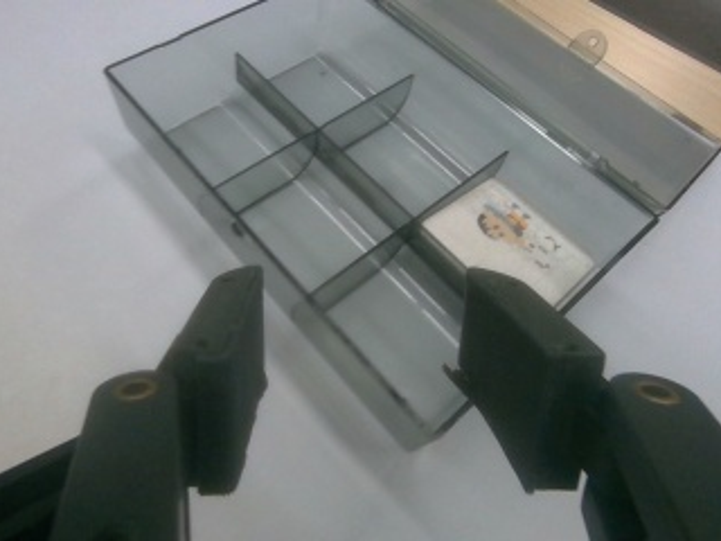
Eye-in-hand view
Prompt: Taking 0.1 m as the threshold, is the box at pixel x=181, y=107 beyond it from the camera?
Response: Yes.

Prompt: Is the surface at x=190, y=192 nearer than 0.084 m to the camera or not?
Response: No.

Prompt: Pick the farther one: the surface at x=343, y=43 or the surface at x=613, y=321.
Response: The surface at x=343, y=43.

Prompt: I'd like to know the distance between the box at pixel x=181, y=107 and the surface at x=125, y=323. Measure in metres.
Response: ~0.105 m.

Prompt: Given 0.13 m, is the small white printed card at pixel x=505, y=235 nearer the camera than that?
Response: No.

